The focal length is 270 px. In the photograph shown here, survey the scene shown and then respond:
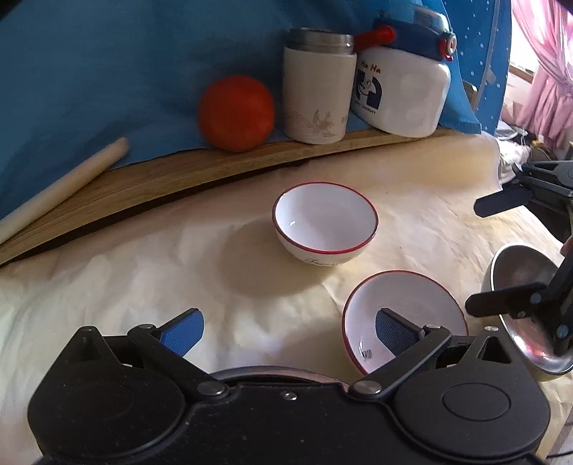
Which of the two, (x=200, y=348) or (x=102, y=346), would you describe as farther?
(x=200, y=348)

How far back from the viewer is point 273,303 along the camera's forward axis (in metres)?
0.201

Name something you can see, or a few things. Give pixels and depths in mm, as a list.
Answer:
- wooden ledge (215, 168): 217 mm
- red-rimmed plate (405, 304): 179 mm
- white bowl (325, 222): 255 mm
- steel bowl (518, 266): 173 mm

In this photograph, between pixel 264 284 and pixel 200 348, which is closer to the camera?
pixel 200 348

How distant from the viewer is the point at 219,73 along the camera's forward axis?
0.209 m

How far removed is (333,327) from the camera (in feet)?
0.614

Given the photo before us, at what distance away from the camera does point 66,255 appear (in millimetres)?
211

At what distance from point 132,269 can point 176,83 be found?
0.181 metres

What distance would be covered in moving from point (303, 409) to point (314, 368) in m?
0.122

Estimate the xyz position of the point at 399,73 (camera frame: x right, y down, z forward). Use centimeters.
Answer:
(11.1, -17.4, 21.2)

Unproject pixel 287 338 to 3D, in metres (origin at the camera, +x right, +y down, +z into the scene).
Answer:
(-0.001, 0.065, 0.181)

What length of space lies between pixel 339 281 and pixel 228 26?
24.4cm

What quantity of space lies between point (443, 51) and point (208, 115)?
0.242 m

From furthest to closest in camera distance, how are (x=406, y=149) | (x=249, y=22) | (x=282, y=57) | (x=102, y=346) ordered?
(x=406, y=149) → (x=282, y=57) → (x=249, y=22) → (x=102, y=346)

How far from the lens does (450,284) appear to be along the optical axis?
0.211 m

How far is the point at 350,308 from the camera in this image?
162 mm

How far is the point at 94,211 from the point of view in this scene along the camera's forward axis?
18.5 centimetres

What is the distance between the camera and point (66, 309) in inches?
7.07
